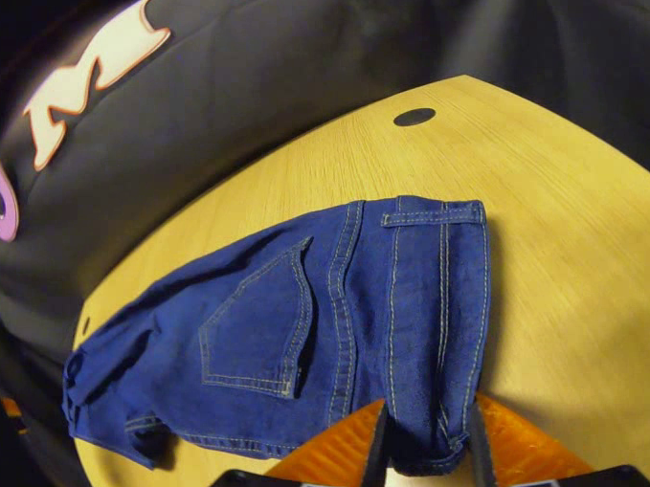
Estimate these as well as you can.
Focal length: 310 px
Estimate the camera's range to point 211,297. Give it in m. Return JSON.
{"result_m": 0.267}
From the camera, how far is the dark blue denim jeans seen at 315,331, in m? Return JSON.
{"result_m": 0.176}
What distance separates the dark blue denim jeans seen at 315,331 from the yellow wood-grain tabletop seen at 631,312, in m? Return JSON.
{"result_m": 0.179}
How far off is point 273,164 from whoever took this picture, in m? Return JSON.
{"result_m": 0.473}
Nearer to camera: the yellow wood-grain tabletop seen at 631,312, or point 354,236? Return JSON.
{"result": "yellow wood-grain tabletop seen at 631,312"}
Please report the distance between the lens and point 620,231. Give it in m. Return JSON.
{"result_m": 0.123}
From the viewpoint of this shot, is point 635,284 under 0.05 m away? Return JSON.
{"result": false}
